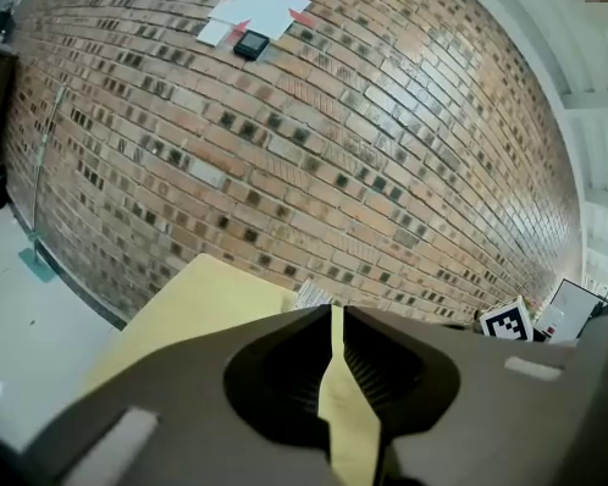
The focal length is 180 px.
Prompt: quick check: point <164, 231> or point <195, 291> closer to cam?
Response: point <195, 291>

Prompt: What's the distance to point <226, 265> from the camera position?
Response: 648mm

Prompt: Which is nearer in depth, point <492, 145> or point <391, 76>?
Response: point <391, 76>

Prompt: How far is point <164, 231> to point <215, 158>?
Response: 331mm

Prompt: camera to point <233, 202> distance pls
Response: 577mm

